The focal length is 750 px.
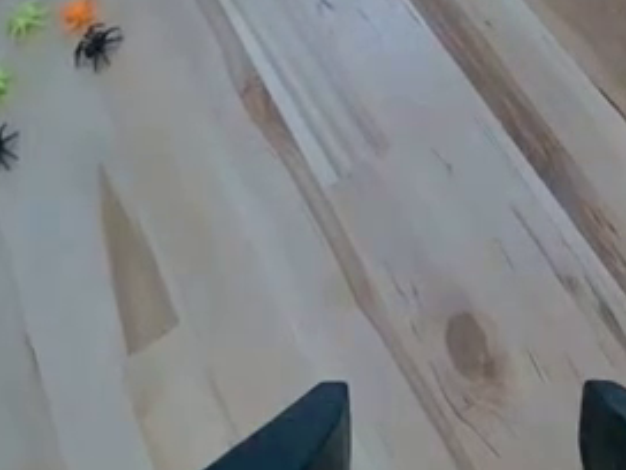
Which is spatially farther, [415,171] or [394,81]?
[394,81]

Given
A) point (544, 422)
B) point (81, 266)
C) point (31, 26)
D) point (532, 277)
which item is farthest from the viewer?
point (31, 26)

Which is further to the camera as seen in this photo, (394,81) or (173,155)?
(173,155)

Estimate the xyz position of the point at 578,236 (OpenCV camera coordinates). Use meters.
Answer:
(0.113, 0.000, 0.306)

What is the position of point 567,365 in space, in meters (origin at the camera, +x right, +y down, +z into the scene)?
(0.102, 0.052, 0.288)

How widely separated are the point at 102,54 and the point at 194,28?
65 mm

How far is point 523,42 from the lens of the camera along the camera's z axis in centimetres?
35.5

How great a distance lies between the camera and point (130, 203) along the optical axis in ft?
1.390

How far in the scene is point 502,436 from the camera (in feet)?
0.946

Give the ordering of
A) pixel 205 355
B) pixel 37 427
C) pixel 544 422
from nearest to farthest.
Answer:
pixel 544 422 → pixel 205 355 → pixel 37 427

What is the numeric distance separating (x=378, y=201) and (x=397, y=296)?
1.95 inches

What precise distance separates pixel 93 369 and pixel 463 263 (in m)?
0.197

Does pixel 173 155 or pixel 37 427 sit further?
pixel 173 155

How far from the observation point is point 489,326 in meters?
0.308

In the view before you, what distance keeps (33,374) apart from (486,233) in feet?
0.812

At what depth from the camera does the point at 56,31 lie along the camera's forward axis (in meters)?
0.510

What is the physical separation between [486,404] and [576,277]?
0.065 metres

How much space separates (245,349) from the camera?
35.6cm

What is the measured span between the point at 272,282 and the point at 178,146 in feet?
0.353

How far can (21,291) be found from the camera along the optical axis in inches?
17.04

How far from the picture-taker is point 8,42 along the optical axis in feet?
1.726

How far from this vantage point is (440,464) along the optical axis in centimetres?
29.5

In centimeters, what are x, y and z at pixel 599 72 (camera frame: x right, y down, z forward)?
(13.1, -7.4, 33.2)
